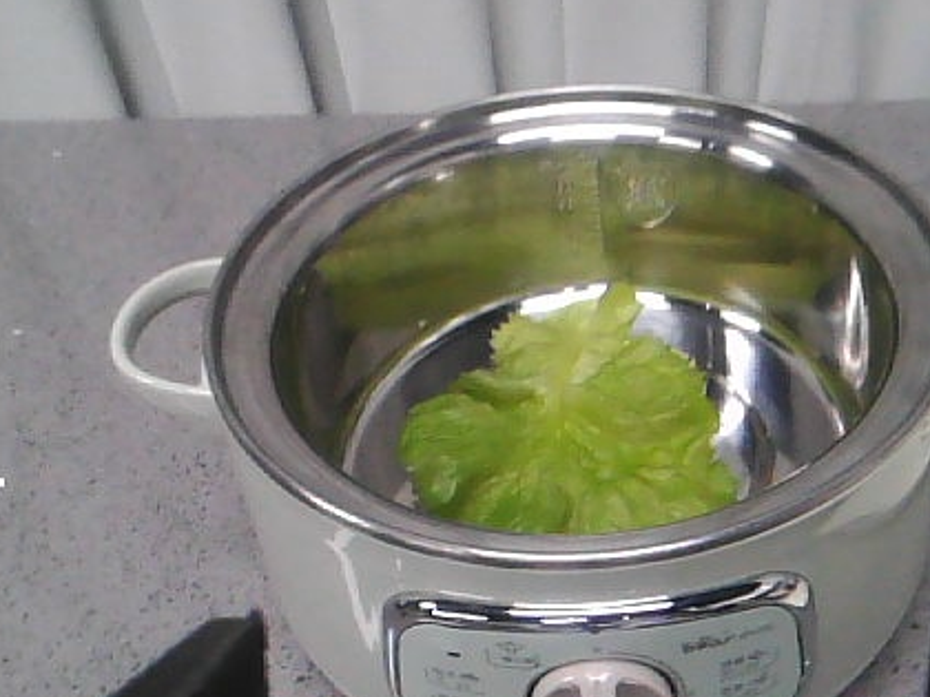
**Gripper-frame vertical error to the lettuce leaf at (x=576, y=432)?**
You'd move 83 millimeters down.

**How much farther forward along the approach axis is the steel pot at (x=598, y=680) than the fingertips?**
135 millimeters along the approach axis.

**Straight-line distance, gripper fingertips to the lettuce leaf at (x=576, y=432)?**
I estimate 272 millimeters.

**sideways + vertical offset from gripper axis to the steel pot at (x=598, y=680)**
It's 5 millimeters right and 99 millimeters down in the gripper's frame.

